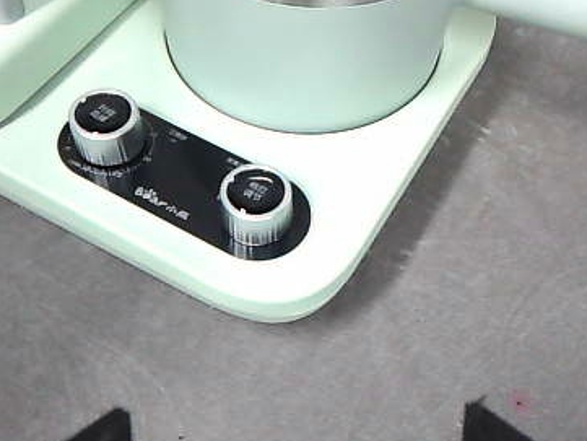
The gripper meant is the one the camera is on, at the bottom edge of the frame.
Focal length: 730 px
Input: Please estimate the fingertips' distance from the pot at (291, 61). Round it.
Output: approximately 24 centimetres
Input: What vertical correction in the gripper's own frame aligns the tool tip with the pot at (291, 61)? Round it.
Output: 3 centimetres up
